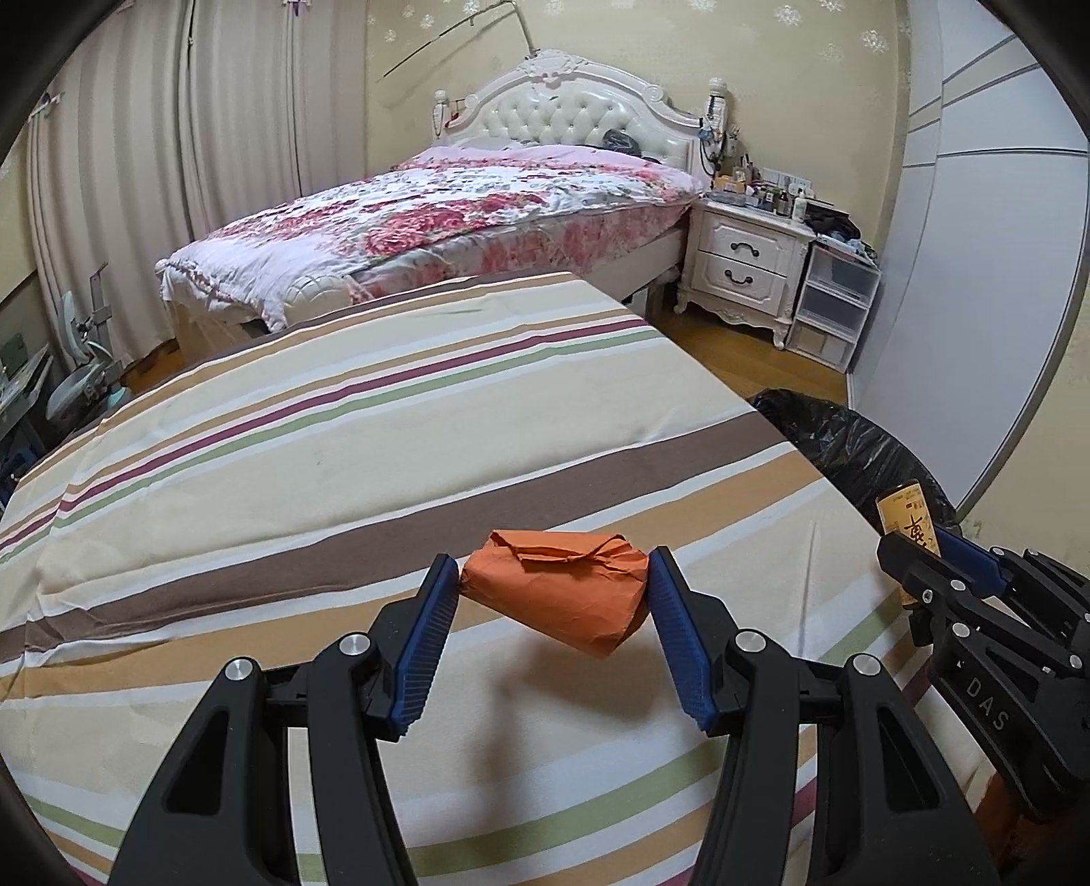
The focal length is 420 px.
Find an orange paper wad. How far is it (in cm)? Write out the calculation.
Pixel: (569, 585)
Opposite edges: (537, 630), (582, 533)
Apparent size = sqrt((582 - 537)^2 + (630 - 533)^2) = 107 px
True size ≈ 3.0 cm
Distance from the camera = focal length * true size / apparent size = 420 * 3.0 / 107 = 11.8 cm
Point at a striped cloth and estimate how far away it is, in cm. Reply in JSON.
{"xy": [251, 509], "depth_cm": 17.9}
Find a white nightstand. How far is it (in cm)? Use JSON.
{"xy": [747, 256], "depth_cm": 144.9}
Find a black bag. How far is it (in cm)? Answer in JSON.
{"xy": [860, 456], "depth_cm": 35.0}
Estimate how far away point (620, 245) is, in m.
1.107
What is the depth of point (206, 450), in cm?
21.1
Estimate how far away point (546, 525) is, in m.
0.179
